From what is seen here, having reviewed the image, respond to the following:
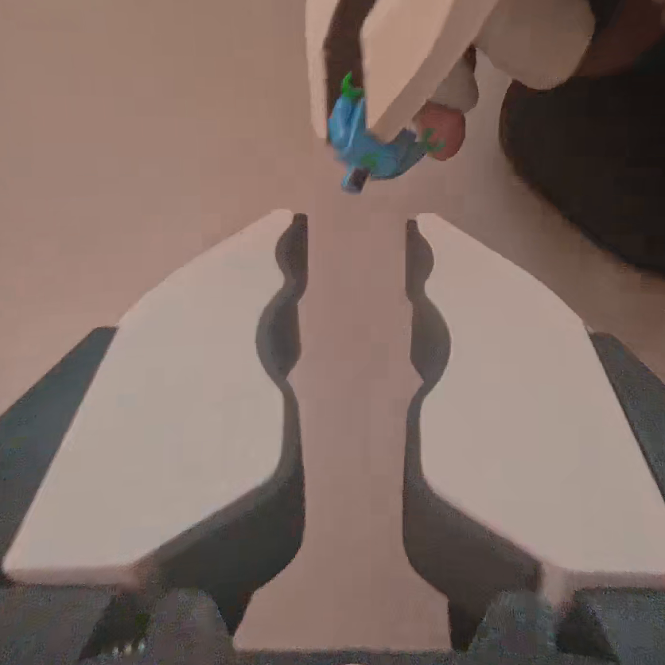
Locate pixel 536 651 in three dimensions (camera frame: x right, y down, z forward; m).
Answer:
(0.018, 0.027, 0.059)

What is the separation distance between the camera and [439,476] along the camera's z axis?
0.074 metres

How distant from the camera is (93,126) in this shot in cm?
31.3

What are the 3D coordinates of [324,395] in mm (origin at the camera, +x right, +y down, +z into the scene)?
(-3, 22, 252)

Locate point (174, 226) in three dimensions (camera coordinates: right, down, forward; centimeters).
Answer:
(-7.0, -5.0, 28.7)

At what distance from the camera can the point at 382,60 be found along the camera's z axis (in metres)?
0.130

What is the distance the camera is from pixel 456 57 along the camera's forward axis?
0.129 m

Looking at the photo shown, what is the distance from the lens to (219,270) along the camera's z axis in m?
0.106

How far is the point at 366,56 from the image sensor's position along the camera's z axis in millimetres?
131

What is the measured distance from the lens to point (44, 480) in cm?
7.4

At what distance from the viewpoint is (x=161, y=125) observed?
0.306 meters

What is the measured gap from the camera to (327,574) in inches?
9.15
